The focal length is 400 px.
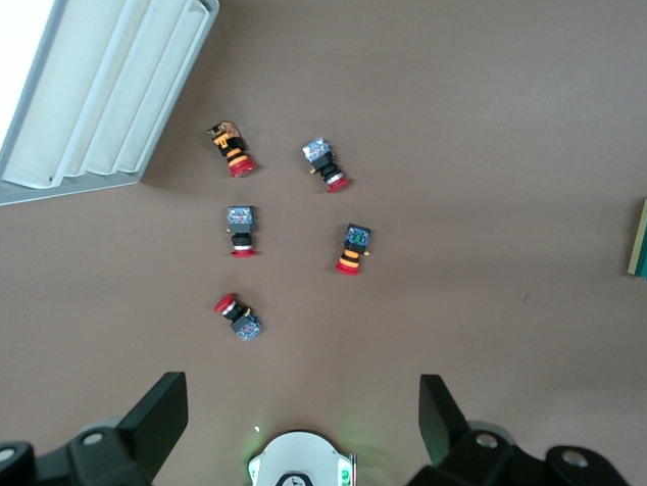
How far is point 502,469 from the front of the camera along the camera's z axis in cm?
9.4

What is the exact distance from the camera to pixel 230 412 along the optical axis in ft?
2.320

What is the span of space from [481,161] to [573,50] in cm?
19.7

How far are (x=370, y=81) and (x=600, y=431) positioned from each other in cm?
73.7

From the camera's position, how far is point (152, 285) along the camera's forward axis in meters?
0.653

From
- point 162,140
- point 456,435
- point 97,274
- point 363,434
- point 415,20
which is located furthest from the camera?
point 363,434

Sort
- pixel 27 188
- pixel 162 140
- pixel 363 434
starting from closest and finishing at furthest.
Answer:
pixel 27 188, pixel 162 140, pixel 363 434

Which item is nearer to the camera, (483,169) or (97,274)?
(483,169)

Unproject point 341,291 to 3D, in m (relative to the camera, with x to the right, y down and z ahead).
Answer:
(0.029, 0.080, 0.651)

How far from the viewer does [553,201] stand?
0.613 m

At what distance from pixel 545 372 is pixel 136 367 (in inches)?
28.18

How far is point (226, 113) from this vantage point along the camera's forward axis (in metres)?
0.589

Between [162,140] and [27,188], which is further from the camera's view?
[162,140]

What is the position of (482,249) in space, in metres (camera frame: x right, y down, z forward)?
(0.255, 0.011, 0.632)

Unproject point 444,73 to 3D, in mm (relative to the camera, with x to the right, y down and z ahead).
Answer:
(176, -247, 573)

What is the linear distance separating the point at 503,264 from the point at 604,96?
287 millimetres

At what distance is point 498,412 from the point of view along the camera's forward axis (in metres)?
0.700

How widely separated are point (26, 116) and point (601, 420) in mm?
941

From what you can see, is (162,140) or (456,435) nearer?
(456,435)

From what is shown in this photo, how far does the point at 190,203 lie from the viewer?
621 mm

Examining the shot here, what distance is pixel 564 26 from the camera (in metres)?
0.556

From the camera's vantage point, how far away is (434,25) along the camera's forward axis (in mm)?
558
